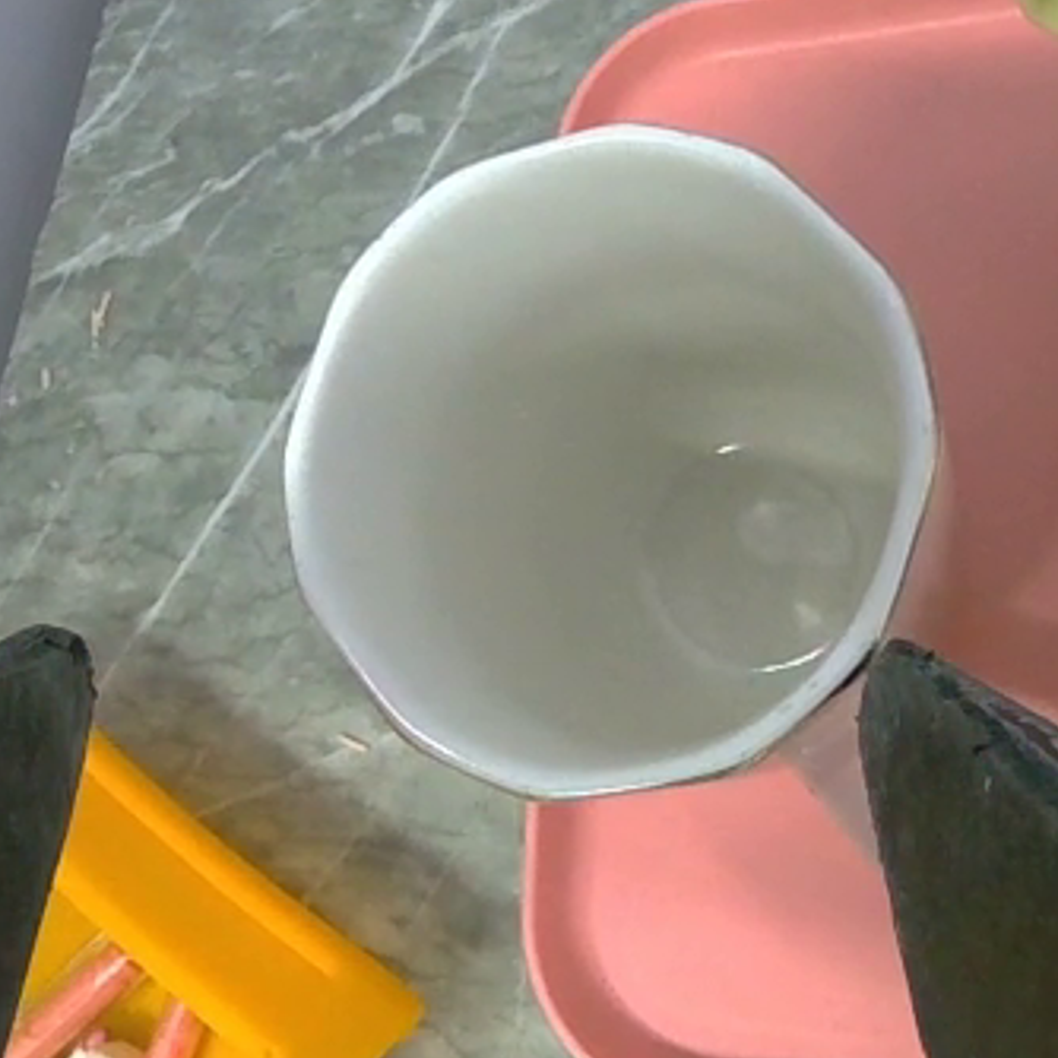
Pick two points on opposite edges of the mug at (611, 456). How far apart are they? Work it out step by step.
Real size ~ 8.2 cm
Opposite edges: (553, 798), (668, 130)
Size in the image = sqrt((668 - 553)**2 + (798 - 130)**2) = 678 px
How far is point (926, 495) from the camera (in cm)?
15.1
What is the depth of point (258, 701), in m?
0.310
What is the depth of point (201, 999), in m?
0.250
